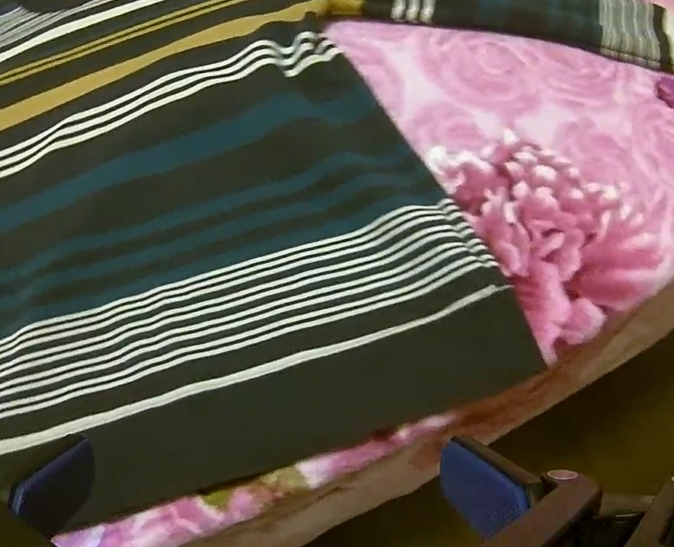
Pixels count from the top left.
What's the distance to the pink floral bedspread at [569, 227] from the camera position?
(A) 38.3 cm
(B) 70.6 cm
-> A
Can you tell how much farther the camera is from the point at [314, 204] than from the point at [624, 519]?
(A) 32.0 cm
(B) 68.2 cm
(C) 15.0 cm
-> A
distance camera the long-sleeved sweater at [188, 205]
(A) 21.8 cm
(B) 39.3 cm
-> B
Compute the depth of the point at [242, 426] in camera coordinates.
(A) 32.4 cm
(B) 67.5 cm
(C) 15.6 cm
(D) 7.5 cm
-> A
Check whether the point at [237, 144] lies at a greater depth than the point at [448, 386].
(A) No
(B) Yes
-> B
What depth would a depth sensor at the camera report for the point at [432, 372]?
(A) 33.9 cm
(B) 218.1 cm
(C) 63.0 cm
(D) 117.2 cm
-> A
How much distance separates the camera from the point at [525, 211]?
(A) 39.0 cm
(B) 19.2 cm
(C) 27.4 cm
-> A
